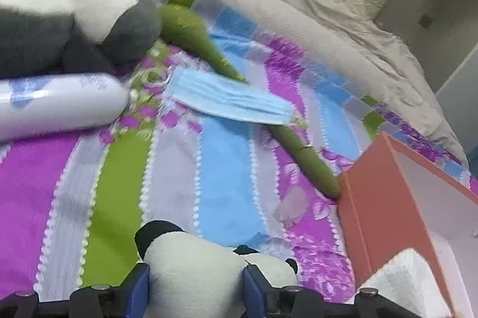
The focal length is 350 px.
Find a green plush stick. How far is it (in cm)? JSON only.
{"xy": [304, 155], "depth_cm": 48.4}
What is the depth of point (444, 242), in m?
0.562
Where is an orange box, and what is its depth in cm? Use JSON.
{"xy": [396, 203], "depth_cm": 36.1}
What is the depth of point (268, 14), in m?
0.658
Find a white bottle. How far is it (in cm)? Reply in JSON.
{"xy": [9, 109], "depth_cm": 28.6}
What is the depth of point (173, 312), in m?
0.132
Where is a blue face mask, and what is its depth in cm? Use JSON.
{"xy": [207, 93], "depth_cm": 47.9}
